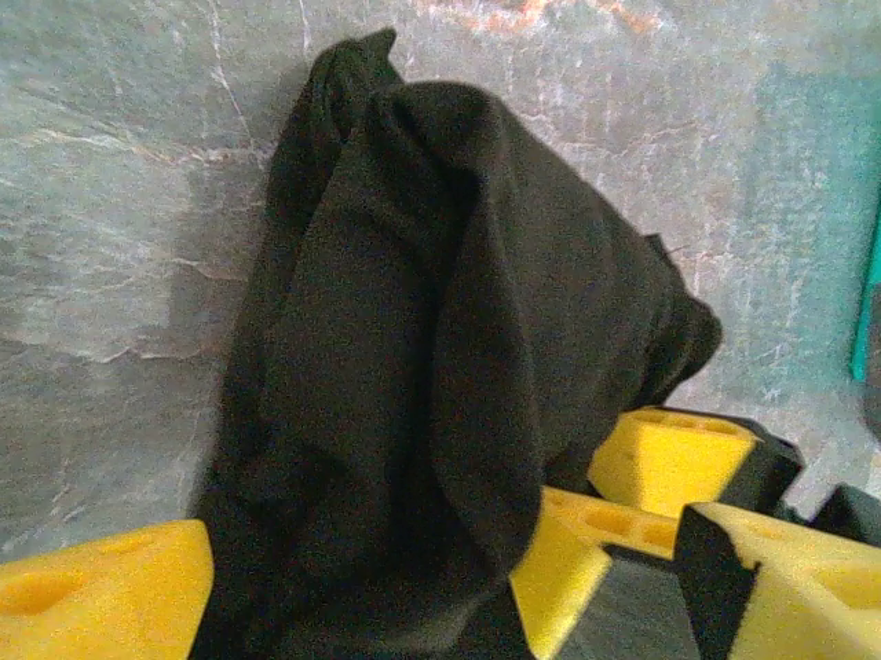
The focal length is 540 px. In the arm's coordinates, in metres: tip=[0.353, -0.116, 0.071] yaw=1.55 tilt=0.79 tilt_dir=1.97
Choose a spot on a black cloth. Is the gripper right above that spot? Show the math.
Black cloth: pixel (457, 316)
Going straight down, the gripper lands at: (388, 502)
Gap right in the image: about 0.005 m
Gap up in the image: about 0.037 m
Image right, in the arm's axes = (cos(yaw), sin(yaw)) = (cos(1.55), sin(1.55)) = (0.021, 1.000)
Image up, in the arm's axes = (-sin(yaw), cos(yaw)) = (-1.000, 0.021)
Move = gap right * image right + gap up * image up = 0.005 * (0.021, 1.000) + 0.037 * (-1.000, 0.021) = (-0.037, 0.006) m
Target = tip + move = (0.353, -0.116) + (-0.037, 0.006) = (0.316, -0.110) m
Length of the move = sqrt((-0.037)^2 + 0.006^2) = 0.037 m
Lined up (within 0.02 m)? 0.037 >= 0.02, so no
